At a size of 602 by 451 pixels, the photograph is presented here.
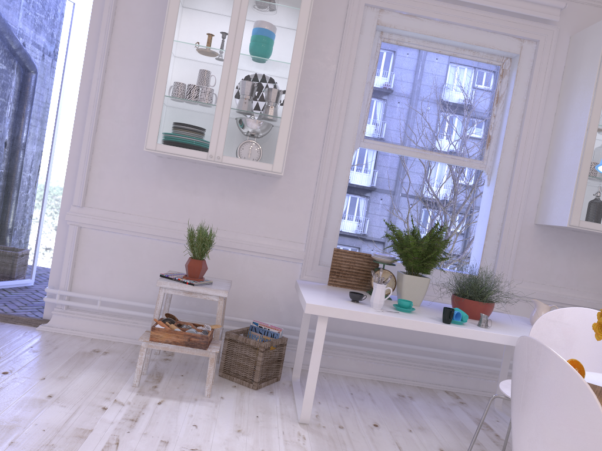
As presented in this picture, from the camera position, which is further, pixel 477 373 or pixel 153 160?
pixel 477 373

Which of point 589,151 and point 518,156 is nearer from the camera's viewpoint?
point 589,151

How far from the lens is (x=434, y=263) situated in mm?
2940

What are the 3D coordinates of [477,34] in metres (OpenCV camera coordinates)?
(1.21, -1.31, 3.57)

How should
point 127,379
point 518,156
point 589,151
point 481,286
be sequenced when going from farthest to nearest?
1. point 518,156
2. point 589,151
3. point 481,286
4. point 127,379

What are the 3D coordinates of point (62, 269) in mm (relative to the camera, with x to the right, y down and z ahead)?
(-1547, 288, 3384)

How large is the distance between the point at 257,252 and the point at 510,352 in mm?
1753

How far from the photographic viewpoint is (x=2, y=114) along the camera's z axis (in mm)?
3863

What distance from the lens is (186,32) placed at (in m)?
3.00

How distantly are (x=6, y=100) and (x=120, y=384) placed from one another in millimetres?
2450

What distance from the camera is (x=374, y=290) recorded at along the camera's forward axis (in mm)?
2691

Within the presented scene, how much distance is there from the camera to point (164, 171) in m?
3.42

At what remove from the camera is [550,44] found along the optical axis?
11.7ft

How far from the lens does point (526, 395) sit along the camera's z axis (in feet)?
4.42

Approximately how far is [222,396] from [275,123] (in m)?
1.57

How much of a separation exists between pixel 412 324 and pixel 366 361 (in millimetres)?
1121

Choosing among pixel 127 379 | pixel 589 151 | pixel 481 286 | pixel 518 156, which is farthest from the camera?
pixel 518 156

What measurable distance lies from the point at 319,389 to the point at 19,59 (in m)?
3.24

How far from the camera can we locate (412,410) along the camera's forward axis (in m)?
3.07

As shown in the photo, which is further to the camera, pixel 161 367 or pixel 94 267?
pixel 94 267

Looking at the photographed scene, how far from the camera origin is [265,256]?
3492 mm

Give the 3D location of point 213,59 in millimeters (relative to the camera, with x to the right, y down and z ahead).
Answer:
(-510, -963, 3023)

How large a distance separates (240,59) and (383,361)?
219cm
